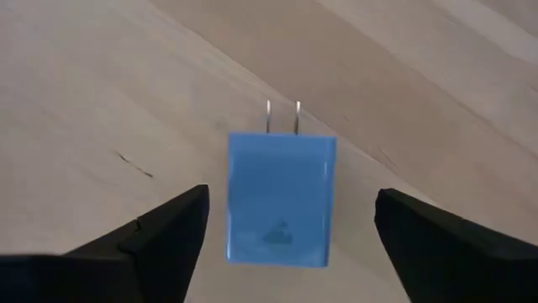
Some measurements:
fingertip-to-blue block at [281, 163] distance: 14 millimeters
